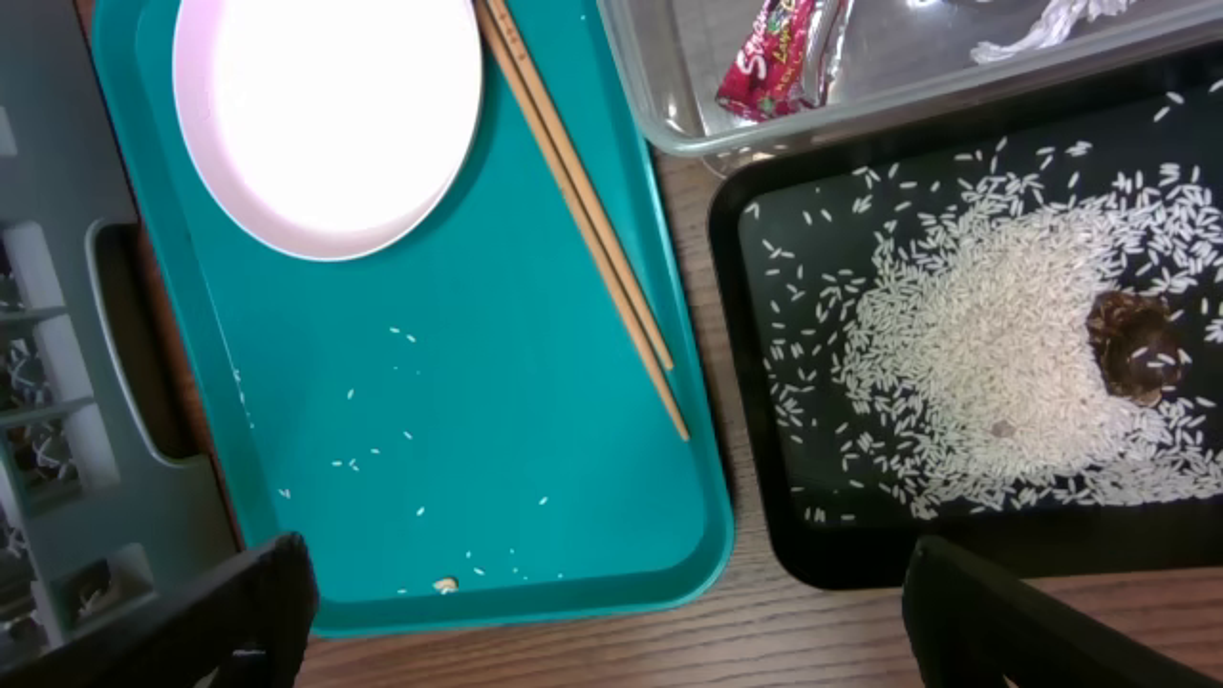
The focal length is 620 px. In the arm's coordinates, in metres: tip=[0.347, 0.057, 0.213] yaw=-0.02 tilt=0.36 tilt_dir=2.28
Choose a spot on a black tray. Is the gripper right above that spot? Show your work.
Black tray: pixel (753, 383)
Where the gripper would land: (715, 343)
Gap right in the image ≈ 0.019 m
Gap up in the image ≈ -0.019 m
Image right, in the arm's axes = (cos(yaw), sin(yaw)) = (cos(-0.02), sin(-0.02)) = (1.000, -0.020)
Image up, in the arm's axes = (-sin(yaw), cos(yaw)) = (0.020, 1.000)
Move = gap right × image right + gap up × image up = 0.019 × (1.000, -0.020) + (-0.019) × (0.020, 1.000) = (0.019, -0.019) m
Target = tip + move = (0.347, 0.057) + (0.019, -0.019) = (0.366, 0.038) m
Length of the move = √(0.019² + (-0.019)²) = 0.027 m
Lined up (within 0.02 m)? 0.027 ≥ 0.02, so no
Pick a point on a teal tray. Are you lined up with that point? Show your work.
Teal tray: pixel (495, 440)
Where the gripper would land: (715, 343)
Gap right in the image ≈ -0.117 m
Gap up in the image ≈ -0.060 m
Image right, in the arm's axes = (cos(yaw), sin(yaw)) = (cos(-0.02), sin(-0.02)) = (1.000, -0.020)
Image up, in the arm's axes = (-sin(yaw), cos(yaw)) = (0.020, 1.000)
Move = gap right × image right + gap up × image up = -0.117 × (1.000, -0.020) + (-0.060) × (0.020, 1.000) = (-0.118, -0.058) m
Target = tip + move = (0.347, 0.057) + (-0.118, -0.058) = (0.229, -0.001) m
Length of the move = √((-0.118)² + (-0.058)²) = 0.131 m
Lined up (within 0.02 m)? 0.131 ≥ 0.02, so no
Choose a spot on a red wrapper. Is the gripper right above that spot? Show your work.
Red wrapper: pixel (776, 56)
Where the gripper would land: (715, 343)
Gap right in the image ≈ 0.023 m
Gap up in the image ≈ 0.126 m
Image right, in the arm's axes = (cos(yaw), sin(yaw)) = (cos(-0.02), sin(-0.02)) = (1.000, -0.020)
Image up, in the arm's axes = (-sin(yaw), cos(yaw)) = (0.020, 1.000)
Move = gap right × image right + gap up × image up = 0.023 × (1.000, -0.020) + 0.126 × (0.020, 1.000) = (0.026, 0.126) m
Target = tip + move = (0.347, 0.057) + (0.026, 0.126) = (0.373, 0.183) m
Length of the move = √(0.026² + 0.126²) = 0.129 m
Lined up (within 0.02 m)? 0.129 ≥ 0.02, so no
